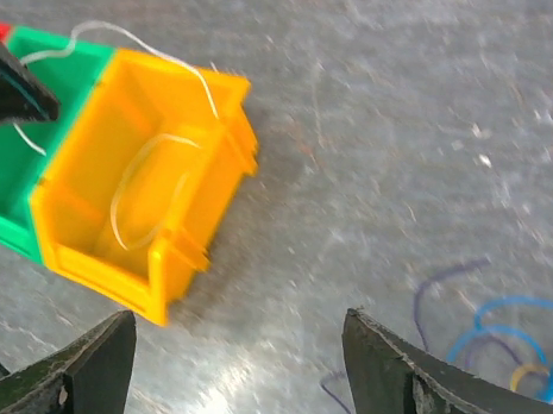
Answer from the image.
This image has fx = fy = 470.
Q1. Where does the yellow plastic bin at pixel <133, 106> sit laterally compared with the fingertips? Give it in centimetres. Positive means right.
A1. -8.6

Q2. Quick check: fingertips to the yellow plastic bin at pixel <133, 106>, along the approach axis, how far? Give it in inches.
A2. 10.6

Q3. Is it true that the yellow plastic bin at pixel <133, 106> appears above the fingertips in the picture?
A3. yes

